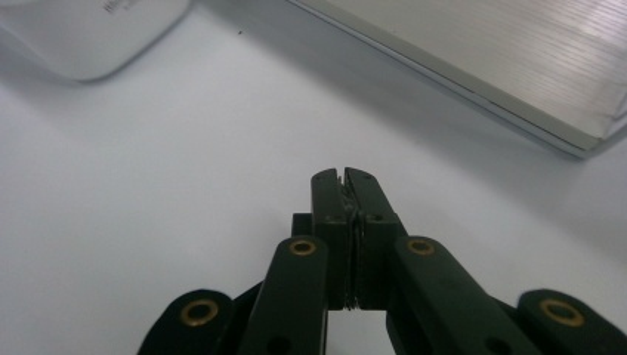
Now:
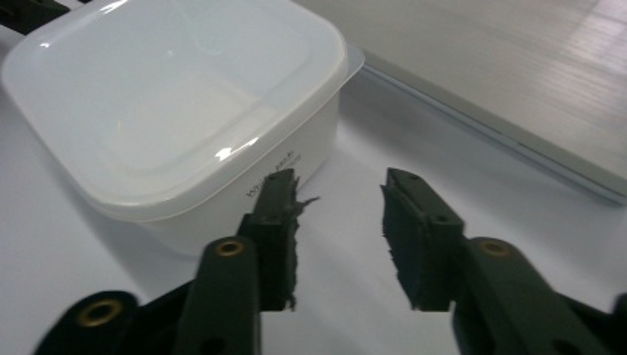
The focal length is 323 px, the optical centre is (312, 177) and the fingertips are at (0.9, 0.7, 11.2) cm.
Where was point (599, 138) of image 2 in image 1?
[566, 96]
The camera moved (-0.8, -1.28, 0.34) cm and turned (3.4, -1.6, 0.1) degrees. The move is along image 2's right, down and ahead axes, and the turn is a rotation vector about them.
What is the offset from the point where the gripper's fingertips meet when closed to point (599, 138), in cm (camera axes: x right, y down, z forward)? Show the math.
Same point in image 1: (566, 96)
Lens distortion: small
With the camera's turn undone = (566, 96) rotated by (-3.4, 1.6, -0.1) degrees = (577, 114)
Parallax in y = 114 - 138 = -24 px
Pixels from centre = 114 - 177 = -63 px
Depth = (focal length × move down - pixels from centre × move ahead) / parallax = (323 × (-1.28) - (-63) × 0.34) / (-24) = (-413.44 - (-21.42)) / (-24) = -392.02 / (-24) = 16.3 cm
Right of the camera = (x - centre x) × depth / focal length = (599 - 312) × 16.3 / 323 = 14.5 cm
Down from the camera = (y - centre y) × depth / focal length = (138 - 177) × 16.3 / 323 = -2.0 cm
From the fingertips = (right, down, depth) - fingertips = (14.5, -2.0, 16.3) - (0.9, 0.7, 11.2) = (13.6, -2.7, 5.1) cm
If I closed now, would that point be between the fingertips? no
